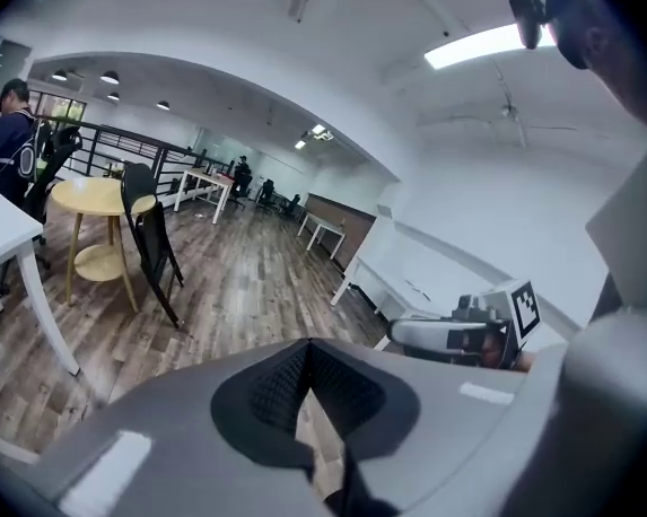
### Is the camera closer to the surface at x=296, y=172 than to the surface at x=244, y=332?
No

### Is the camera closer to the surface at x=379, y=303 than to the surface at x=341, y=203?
Yes

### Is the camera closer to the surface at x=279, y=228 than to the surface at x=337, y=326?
No

